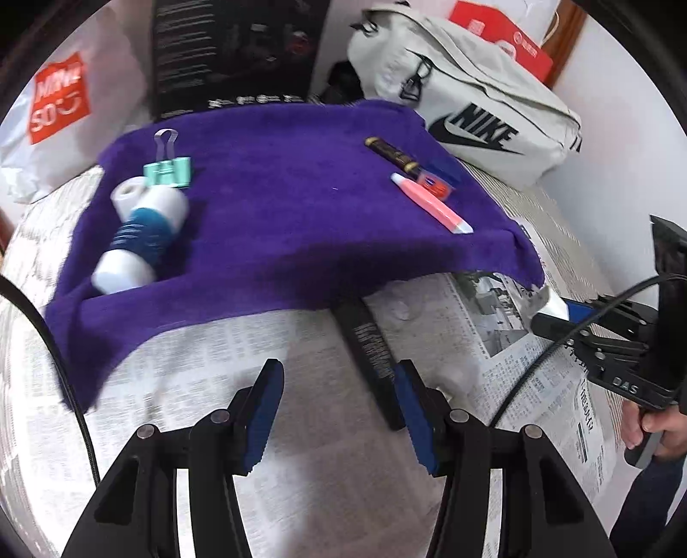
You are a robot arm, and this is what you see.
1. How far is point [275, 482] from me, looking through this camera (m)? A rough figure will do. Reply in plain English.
Its depth is about 0.10 m.
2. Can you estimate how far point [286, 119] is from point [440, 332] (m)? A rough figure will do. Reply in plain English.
Around 0.25 m.
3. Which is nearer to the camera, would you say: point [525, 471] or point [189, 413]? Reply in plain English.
Point [525, 471] is closer to the camera.
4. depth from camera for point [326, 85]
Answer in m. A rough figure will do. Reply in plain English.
It's roughly 0.34 m from the lens.
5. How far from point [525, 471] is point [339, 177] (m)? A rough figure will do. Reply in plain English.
Around 0.23 m.
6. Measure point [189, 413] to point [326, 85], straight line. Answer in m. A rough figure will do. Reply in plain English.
~0.48 m
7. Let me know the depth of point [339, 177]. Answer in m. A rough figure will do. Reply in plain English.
Close to 0.22 m.
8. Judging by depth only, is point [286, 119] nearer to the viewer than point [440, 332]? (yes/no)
No.
